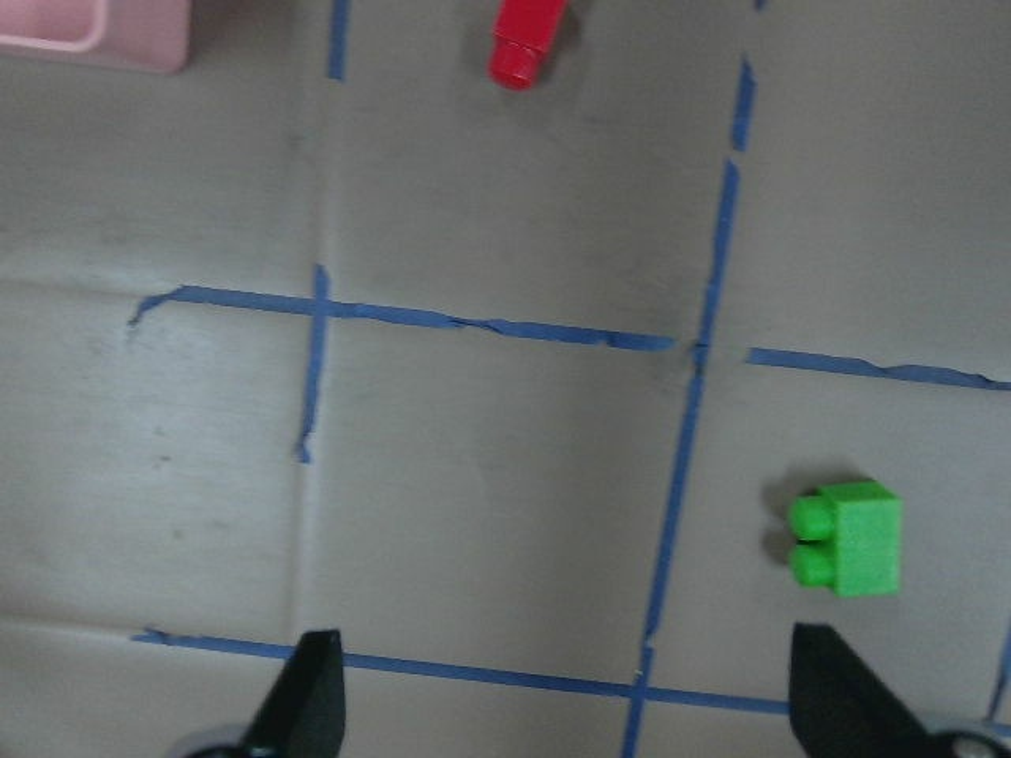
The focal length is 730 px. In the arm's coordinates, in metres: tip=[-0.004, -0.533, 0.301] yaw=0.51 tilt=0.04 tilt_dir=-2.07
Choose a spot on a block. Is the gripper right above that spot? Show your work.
Block: pixel (847, 528)
Spot straight below the gripper: (544, 406)
Offset right in the image ≈ 0.180 m
Offset up in the image ≈ -0.072 m
Image right, in the arm's axes = (cos(yaw), sin(yaw)) = (cos(0.51), sin(0.51)) = (0.873, 0.488)
Image up, in the arm's axes = (-sin(yaw), cos(yaw)) = (-0.488, 0.873)
Move = offset right × image right + offset up × image up = 0.180 × (0.873, 0.488) + (-0.072) × (-0.488, 0.873) = (0.192, 0.025) m
New position = tip + move = (-0.004, -0.533) + (0.192, 0.025) = (0.188, -0.508) m
Distance to move = √(0.192² + 0.025²) = 0.194 m
Lined up (within 0.02 m)? 0.194 ≥ 0.02, so no
